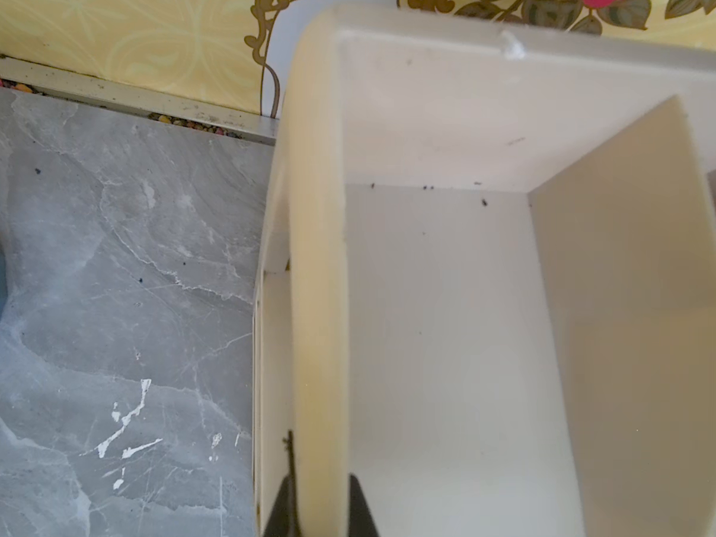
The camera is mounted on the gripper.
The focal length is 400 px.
[request] Please report the distance between the lens and point column 146, row 389. (in cm) Use a full sentence.
[reply] Measured from the camera, point column 146, row 389 is 29.6 cm away.
[request] Give me the range from the camera to point column 652, row 166. (in cm) Use a full sentence.
[reply] Relative to the camera, point column 652, row 166 sits at a depth of 13.8 cm.
[request] Guess how far the tray wall @ column 317, row 267 is from the lens. (in cm) Use a full sentence.
[reply] Measured from the camera, the tray wall @ column 317, row 267 is 8.0 cm away.
[request] Judging from the image, how far is point column 205, row 412 from the tray wall @ column 317, row 267? (in cm) Use a full sentence.
[reply] The direct distance between point column 205, row 412 and the tray wall @ column 317, row 267 works out to 27.6 cm.
[request] depth of point column 154, row 494
(in cm) Use a full sentence.
[reply] The distance between the lens and point column 154, row 494 is 28.3 cm.
